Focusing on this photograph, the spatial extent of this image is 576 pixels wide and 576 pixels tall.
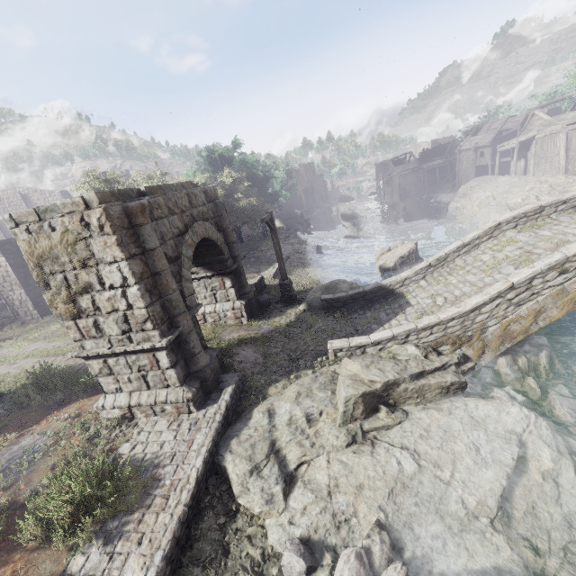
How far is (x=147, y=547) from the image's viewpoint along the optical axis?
16.9 ft

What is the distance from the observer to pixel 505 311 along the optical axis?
857 cm

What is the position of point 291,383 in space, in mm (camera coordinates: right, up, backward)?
(101, -3073, -9234)

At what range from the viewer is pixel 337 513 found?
227 inches

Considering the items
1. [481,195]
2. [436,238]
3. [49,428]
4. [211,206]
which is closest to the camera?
[49,428]

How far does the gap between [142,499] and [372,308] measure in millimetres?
9757

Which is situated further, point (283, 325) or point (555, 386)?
point (283, 325)

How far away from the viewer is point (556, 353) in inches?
387

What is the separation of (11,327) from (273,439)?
23118mm

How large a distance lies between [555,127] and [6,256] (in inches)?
2095

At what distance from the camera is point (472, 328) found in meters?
8.84

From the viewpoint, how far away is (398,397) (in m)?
7.90

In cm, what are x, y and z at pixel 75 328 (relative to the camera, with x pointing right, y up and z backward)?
(-563, -106, -762)

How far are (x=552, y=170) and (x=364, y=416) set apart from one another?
4283 centimetres

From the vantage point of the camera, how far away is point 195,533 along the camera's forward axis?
5.55 m

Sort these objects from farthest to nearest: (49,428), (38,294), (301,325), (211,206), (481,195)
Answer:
(481,195) → (38,294) → (301,325) → (211,206) → (49,428)

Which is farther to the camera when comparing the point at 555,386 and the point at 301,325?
the point at 301,325

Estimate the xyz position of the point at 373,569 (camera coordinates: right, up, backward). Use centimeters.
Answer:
(149, -487, -498)

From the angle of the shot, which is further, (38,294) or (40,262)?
(38,294)

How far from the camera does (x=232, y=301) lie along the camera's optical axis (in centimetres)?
1319

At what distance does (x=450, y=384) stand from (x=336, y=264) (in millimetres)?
17961

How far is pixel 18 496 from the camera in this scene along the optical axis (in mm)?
6465

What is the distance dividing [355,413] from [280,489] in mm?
2527
